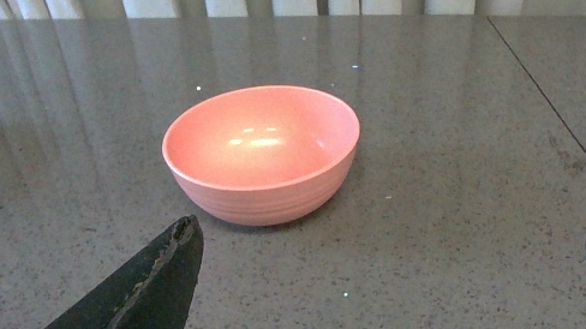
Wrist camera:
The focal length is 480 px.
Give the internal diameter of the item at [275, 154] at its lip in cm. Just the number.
13.3

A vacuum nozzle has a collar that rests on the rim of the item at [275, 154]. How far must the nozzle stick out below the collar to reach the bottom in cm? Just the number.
5.6

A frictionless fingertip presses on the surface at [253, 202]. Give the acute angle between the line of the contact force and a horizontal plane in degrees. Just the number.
18

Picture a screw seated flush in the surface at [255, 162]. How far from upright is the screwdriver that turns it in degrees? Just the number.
15

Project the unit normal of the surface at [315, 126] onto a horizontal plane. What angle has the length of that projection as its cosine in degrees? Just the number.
14

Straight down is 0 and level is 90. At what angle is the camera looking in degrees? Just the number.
55

